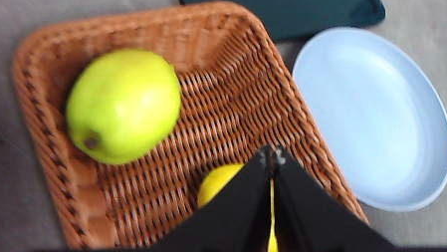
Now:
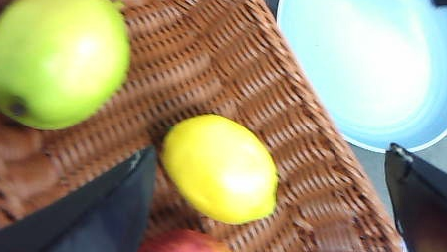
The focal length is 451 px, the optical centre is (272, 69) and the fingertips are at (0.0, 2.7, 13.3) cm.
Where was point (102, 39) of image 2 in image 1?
[163, 92]
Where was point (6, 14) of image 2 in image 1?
[92, 67]
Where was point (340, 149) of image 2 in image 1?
[351, 205]
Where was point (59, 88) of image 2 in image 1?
[127, 128]
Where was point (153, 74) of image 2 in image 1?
[192, 128]
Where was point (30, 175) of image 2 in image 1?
[91, 201]
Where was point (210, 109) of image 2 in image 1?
[237, 161]
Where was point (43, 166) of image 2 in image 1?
[99, 197]
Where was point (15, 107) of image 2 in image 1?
[89, 142]
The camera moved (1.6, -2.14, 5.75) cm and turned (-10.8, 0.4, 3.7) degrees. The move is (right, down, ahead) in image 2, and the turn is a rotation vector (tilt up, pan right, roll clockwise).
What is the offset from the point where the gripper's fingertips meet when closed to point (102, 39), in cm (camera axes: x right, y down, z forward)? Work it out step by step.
Match in image 1: (163, 92)
Lens distortion: small
Corrected for the turn = (163, 92) rotated by (10.8, -0.4, -3.7) degrees = (158, 14)
Disparity in x = 158 - 102 = 56 px
Pixels from centre = 158 - 272 = -114 px
Depth = (focal length · move right - pixels from centre · move ahead) / disparity = (451 · 1.6 - (-114) · 5.75) / 56 = (721.6 - (-655.5)) / 56 = 1377.1 / 56 = 24.6 cm
Right of the camera = (x - centre x) · depth / focal length = (102 - 272) · 24.6 / 451 = -9.3 cm
Down from the camera = (y - centre y) · depth / focal length = (39 - 69) · 24.6 / 451 = -1.6 cm
Offset = (right, down, depth) - fingertips = (-9.3, -1.6, 24.6) - (0.0, 2.7, 13.3) = (-9.3, -4.3, 11.3) cm
Between the fingers? no
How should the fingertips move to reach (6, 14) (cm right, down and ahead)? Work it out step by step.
Match in image 1: (92, 67)
Lens distortion: small
Corrected for the turn = (92, 67) rotated by (10.8, -0.4, -3.7) degrees = (83, -7)
Disparity in x = 83 - 6 = 77 px
Pixels from centre = 83 - 272 = -189 px
Depth = (focal length · move right - pixels from centre · move ahead) / disparity = (451 · 1.6 - (-189) · 5.75) / 77 = (721.6 - (-1086.75)) / 77 = 1808.35 / 77 = 23.5 cm
Right of the camera ≈ -13.7 cm
Down from the camera ≈ -2.8 cm
Offset = (right, down, depth) - fingertips = (-13.7, -2.8, 23.5) - (0.0, 2.7, 13.3) = (-13.7, -5.5, 10.2) cm
Between the fingers? no
